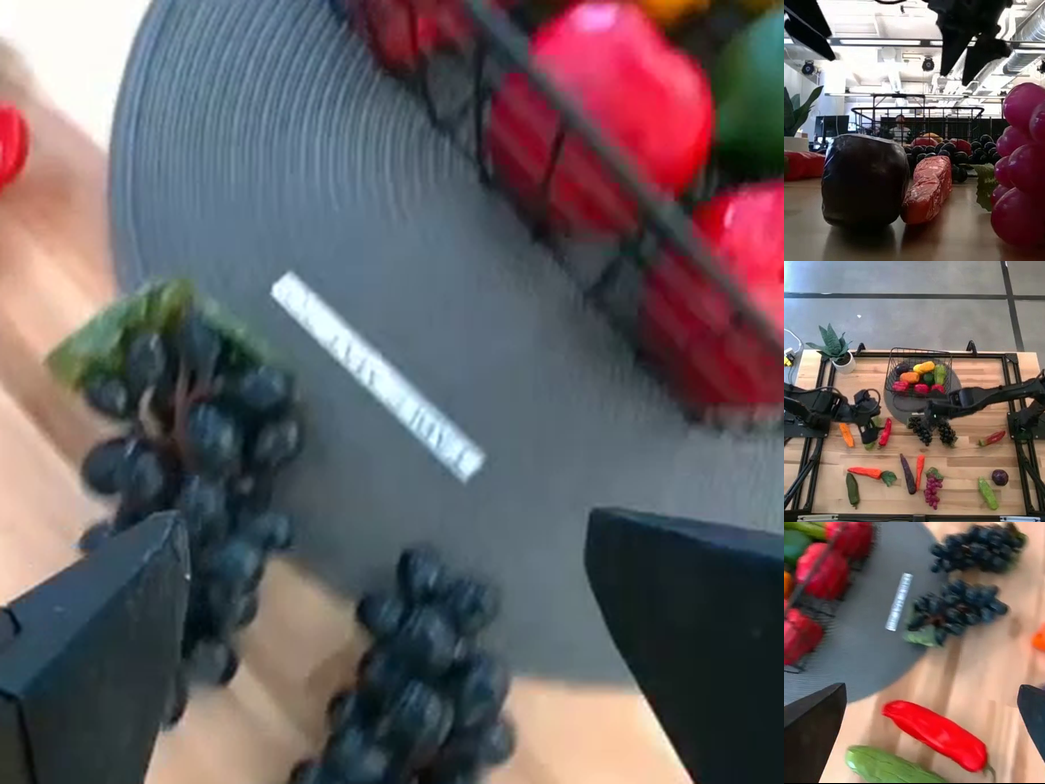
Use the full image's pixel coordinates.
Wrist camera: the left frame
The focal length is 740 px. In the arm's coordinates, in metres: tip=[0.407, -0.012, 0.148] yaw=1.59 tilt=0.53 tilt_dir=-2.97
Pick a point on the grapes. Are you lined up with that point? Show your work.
Grapes: pixel (428, 685)
Going straight down, the gripper lands at: (391, 538)
Error right in the image ~ 0.010 m
Error up in the image ~ -0.039 m
Image right, in the arm's axes = (cos(yaw), sin(yaw)) = (cos(1.59), sin(1.59)) = (-0.019, 1.000)
Image up, in the arm's axes = (-sin(yaw), cos(yaw)) = (-1.000, -0.019)
Move = error right * image right + error up * image up = 0.010 * (-0.019, 1.000) + (-0.039) * (-1.000, -0.019) = (0.039, 0.011) m
New position = tip + move = (0.407, -0.012) + (0.039, 0.011) = (0.446, -0.001) m
Length of the move = sqrt(0.039**2 + 0.011**2) = 0.041 m
Lined up (within 0.02 m)? 0.041 >= 0.02, so no
